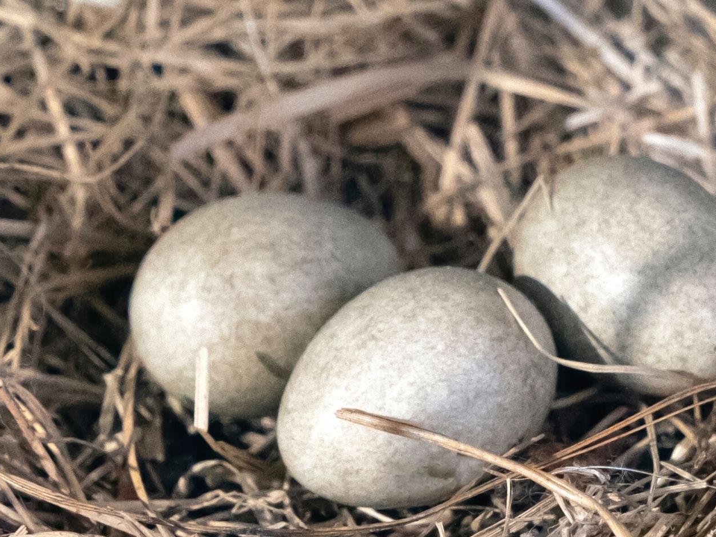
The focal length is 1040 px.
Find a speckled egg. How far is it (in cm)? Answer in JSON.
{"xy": [414, 381], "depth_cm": 18.6}
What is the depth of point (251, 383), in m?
0.210
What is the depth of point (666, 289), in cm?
19.5
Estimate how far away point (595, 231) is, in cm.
20.1
